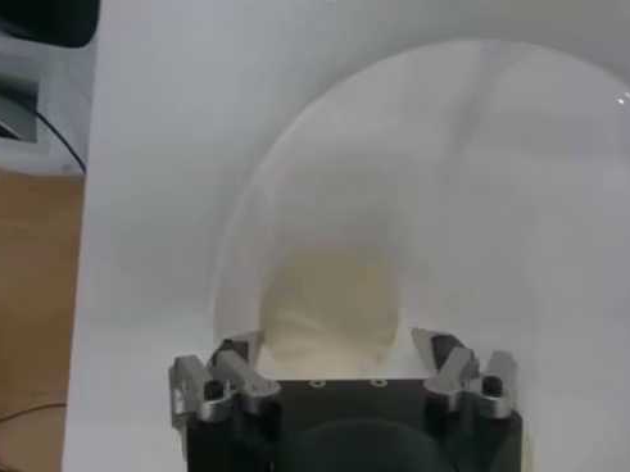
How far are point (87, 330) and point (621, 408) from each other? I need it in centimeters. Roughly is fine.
roughly 34 centimeters

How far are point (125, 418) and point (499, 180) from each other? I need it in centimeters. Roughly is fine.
roughly 27 centimeters

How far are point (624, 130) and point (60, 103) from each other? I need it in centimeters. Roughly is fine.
roughly 82 centimeters

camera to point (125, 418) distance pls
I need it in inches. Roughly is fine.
roughly 10 inches

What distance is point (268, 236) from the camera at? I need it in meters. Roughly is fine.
roughly 0.24 meters

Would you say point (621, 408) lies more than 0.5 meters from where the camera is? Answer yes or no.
no

